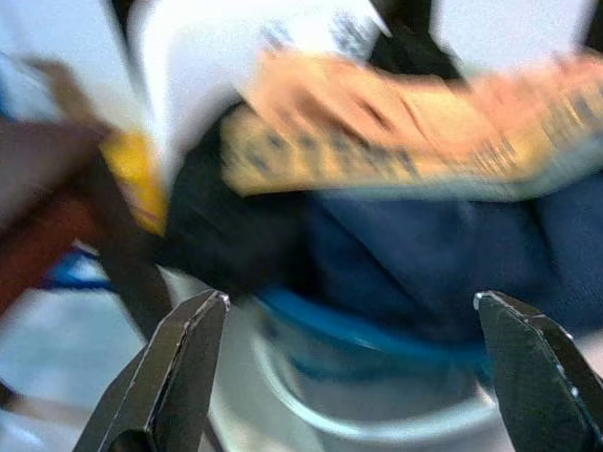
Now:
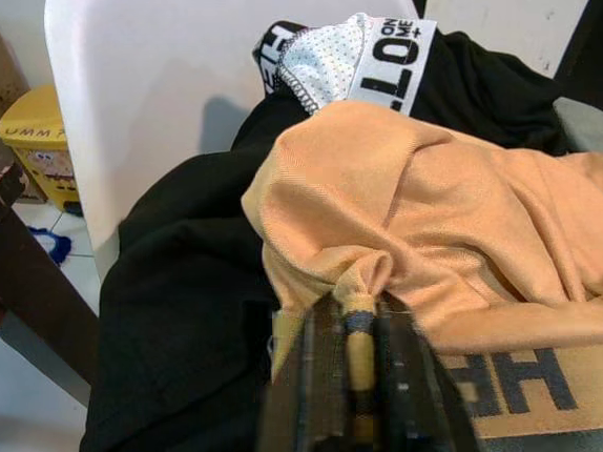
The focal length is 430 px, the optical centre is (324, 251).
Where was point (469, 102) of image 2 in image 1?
[392, 63]
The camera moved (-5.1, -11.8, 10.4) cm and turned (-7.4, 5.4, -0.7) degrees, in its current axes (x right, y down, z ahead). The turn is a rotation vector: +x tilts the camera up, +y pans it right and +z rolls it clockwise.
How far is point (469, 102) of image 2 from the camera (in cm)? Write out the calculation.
In image 1: (392, 63)
Lens distortion: small
Without the rotation = (392, 63) rotated by (7.4, -5.4, 0.7) degrees = (357, -4)
Parallax in x = 357 - 469 = -112 px
Pixels from centre = 357 - 324 = 33 px
Depth = (focal length * move right - pixels from centre * move ahead) / parallax = (430 * (-5.1) - 33 * 10.4) / (-112) = (-2193 - 343.2) / (-112) = -2536.2 / (-112) = 22.6 cm
